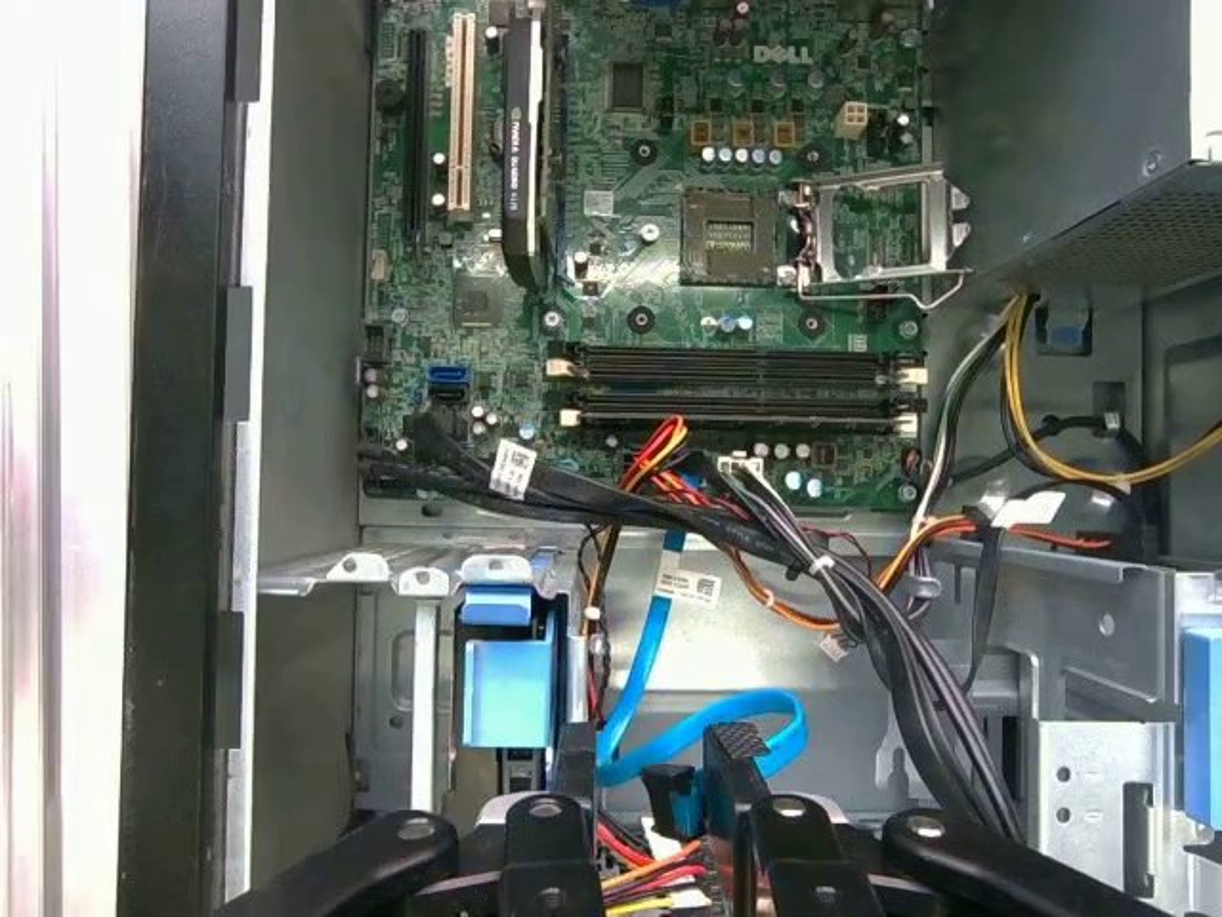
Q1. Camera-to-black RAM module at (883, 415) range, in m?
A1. 0.324 m

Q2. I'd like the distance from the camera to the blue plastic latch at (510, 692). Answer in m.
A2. 0.187 m

